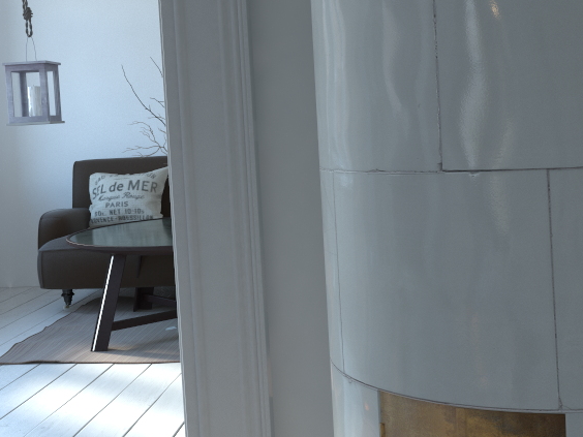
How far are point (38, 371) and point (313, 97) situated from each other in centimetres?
263

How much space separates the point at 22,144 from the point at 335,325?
16.5 ft

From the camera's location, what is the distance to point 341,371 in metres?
1.44

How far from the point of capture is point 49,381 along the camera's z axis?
3.84 m

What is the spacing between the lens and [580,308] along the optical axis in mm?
1173

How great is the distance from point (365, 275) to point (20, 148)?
16.9 feet

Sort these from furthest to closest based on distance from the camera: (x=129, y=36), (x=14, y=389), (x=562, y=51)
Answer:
(x=129, y=36)
(x=14, y=389)
(x=562, y=51)

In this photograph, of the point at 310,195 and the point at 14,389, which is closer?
the point at 310,195

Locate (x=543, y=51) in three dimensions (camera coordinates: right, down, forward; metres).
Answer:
(0.32, -0.21, 1.14)

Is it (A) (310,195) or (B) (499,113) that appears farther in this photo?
(A) (310,195)

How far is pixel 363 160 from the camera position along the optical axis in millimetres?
1310

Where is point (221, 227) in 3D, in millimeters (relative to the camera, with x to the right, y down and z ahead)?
(-138, 18, 1825)

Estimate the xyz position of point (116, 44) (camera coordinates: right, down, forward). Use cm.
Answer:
(-114, -113, 593)

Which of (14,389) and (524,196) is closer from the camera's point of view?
(524,196)

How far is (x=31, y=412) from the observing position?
3.44m

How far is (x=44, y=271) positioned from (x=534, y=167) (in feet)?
14.3

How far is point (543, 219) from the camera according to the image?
3.83ft

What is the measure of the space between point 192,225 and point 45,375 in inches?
93.1

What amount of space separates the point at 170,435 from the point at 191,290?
4.55ft

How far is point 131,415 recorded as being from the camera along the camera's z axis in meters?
3.33

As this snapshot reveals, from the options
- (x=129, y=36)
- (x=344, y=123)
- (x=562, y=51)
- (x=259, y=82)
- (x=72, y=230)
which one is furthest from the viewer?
(x=129, y=36)

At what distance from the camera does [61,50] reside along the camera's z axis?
599 centimetres

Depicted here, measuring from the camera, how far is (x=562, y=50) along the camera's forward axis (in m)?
1.14
